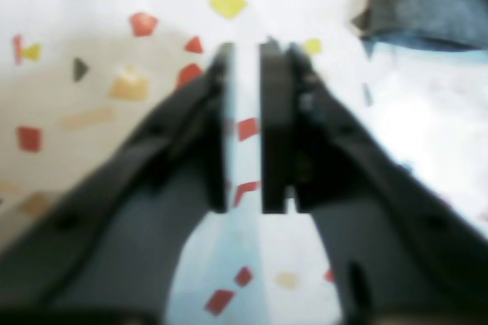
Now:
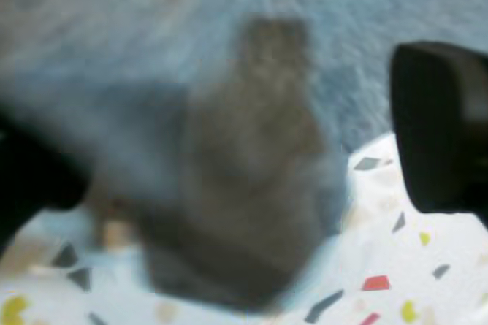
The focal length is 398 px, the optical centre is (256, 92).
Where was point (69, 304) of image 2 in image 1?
[365, 64]
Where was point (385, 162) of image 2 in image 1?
out of view
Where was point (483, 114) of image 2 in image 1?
moved
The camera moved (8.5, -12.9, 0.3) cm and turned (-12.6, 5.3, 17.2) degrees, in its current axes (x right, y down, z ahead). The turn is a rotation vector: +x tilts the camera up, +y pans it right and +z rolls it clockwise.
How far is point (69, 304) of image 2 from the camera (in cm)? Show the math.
Same point in image 1: (365, 64)
Lens distortion: small
Corrected for the turn = (365, 64) rotated by (12.6, -5.3, -17.2) degrees = (304, -51)
Disparity in y = -51 − 304 = -355 px
Pixels from centre = -51 − 92 = -143 px
Depth = (focal length × move down − pixels from centre × move ahead) / disparity = (398 × (-12.9) − (-143) × 0.3) / (-355) = (-5134.2 − (-42.9)) / (-355) = -5091.3 / (-355) = 14.3 cm
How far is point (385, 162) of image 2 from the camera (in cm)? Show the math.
Same point in image 1: out of view, so can't triangulate
Depth by eye ≈ 16.8 cm
